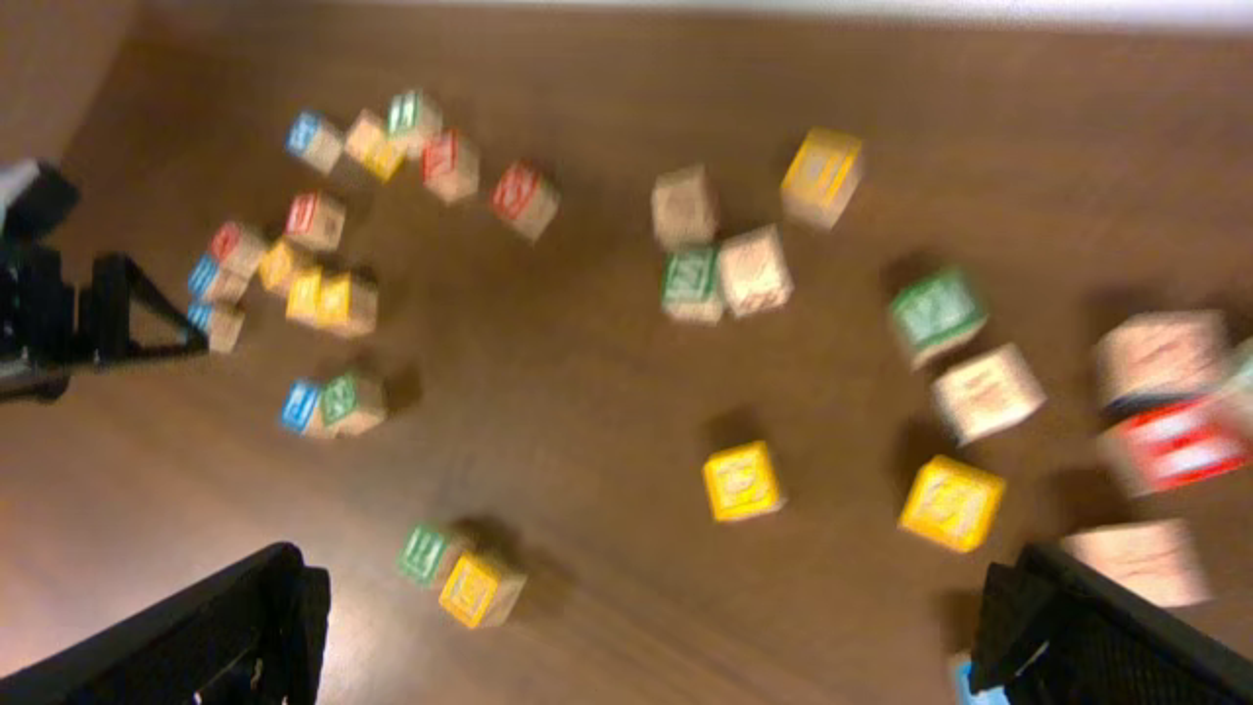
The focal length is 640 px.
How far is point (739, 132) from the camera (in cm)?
42.0
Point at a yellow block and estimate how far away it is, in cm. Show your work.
Pixel: (954, 496)
Edges: (937, 541), (967, 466)
Size in the image = √((967 − 937)² + (541 − 466)²) = 81 px
Physical size ≈ 3.7 cm
Distance = focal length × physical size ÷ size in the image = 640 × 3.7 ÷ 81 = 29.2 cm
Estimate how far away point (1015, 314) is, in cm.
32.6
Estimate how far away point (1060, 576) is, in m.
0.080
